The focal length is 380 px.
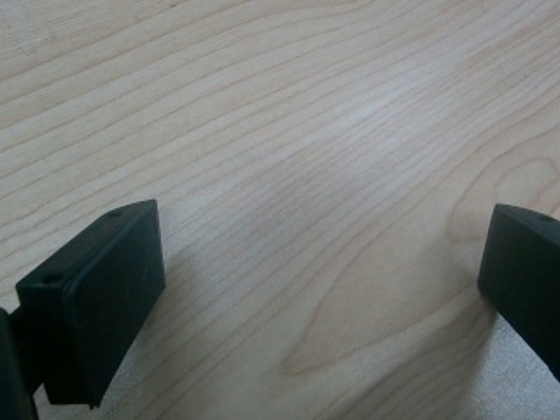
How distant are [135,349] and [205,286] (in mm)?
23

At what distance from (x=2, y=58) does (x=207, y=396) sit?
0.460 feet

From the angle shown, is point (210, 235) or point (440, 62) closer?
point (210, 235)

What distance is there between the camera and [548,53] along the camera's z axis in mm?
137

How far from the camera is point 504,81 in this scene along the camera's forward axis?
0.132 metres

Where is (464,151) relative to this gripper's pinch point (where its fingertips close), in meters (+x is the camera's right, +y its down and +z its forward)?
(0.047, -0.026, 0.006)

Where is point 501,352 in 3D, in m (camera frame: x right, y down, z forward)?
(0.055, 0.036, 0.093)

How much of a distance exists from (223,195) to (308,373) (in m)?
0.055

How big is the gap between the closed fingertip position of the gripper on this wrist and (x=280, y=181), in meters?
0.020

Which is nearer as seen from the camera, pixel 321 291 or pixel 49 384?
pixel 49 384

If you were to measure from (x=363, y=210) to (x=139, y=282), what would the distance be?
6.4 cm

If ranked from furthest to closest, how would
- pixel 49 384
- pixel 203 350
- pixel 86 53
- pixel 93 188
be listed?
pixel 86 53 → pixel 93 188 → pixel 203 350 → pixel 49 384

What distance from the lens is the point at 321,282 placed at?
0.334ft

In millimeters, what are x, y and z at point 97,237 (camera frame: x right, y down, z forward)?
(-35, 5, 73)

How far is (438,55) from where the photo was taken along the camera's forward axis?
138mm

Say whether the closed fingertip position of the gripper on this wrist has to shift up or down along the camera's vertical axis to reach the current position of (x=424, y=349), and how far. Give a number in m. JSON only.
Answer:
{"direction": "down", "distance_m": 0.027}

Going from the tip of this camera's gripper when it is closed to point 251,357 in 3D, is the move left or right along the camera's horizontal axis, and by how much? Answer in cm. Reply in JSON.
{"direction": "left", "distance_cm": 1.9}

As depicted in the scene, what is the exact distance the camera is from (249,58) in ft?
0.455

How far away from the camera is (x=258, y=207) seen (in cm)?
11.2

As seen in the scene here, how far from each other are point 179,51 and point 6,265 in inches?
3.56

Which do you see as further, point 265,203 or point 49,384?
point 265,203

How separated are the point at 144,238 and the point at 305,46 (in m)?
0.096

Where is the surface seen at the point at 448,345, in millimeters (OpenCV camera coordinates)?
(42, 34, 94)

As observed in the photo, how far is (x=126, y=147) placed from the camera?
12.3cm

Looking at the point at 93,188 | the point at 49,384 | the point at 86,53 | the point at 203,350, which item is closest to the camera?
the point at 49,384

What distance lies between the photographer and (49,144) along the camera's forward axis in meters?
0.124

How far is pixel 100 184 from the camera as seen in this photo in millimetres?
117
